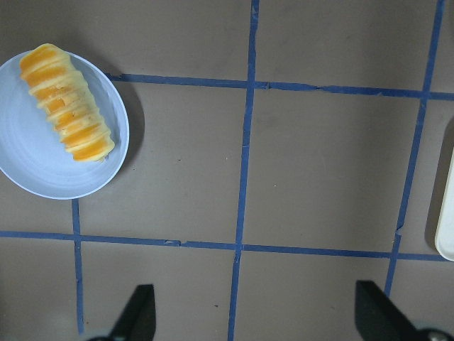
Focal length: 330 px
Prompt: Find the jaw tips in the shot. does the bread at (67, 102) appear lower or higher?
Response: Higher

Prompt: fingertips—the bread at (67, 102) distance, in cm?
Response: ~35.1 cm

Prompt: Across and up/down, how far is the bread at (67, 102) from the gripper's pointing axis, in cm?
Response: Left: 21.0 cm / up: 11.9 cm

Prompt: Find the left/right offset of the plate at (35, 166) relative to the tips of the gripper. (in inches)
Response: Left: 11.4 in

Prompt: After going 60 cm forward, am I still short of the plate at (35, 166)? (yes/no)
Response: No

